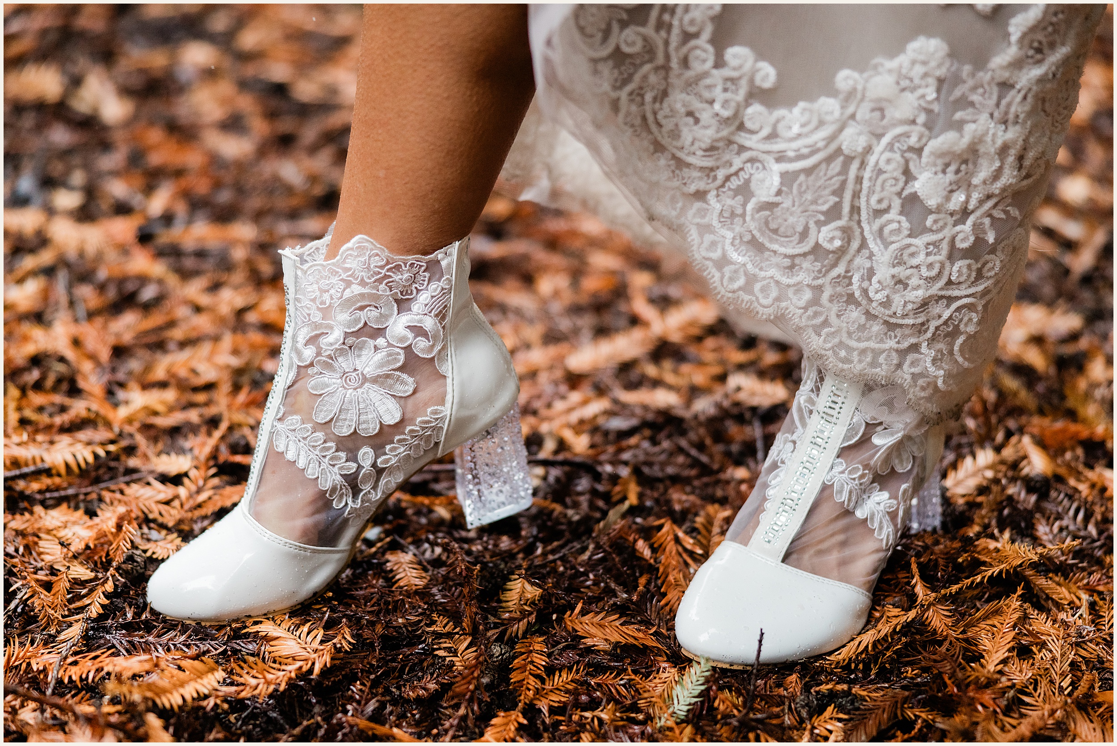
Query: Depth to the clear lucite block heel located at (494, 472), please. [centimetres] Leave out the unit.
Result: 62.9
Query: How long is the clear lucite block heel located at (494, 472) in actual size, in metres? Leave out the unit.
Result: 0.070
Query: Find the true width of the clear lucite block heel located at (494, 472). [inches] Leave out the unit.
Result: 1.7
